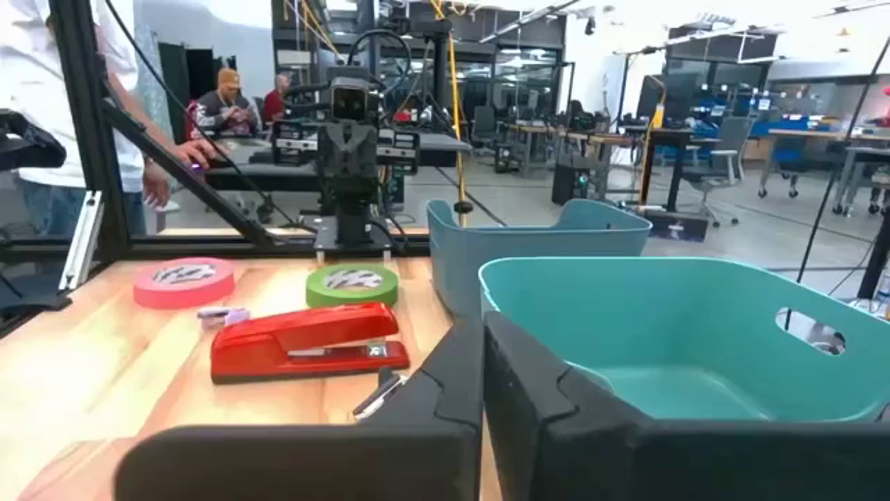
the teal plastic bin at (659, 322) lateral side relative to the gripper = right
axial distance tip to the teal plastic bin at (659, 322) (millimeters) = 301
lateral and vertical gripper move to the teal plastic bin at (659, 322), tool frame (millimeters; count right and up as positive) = 208, -167
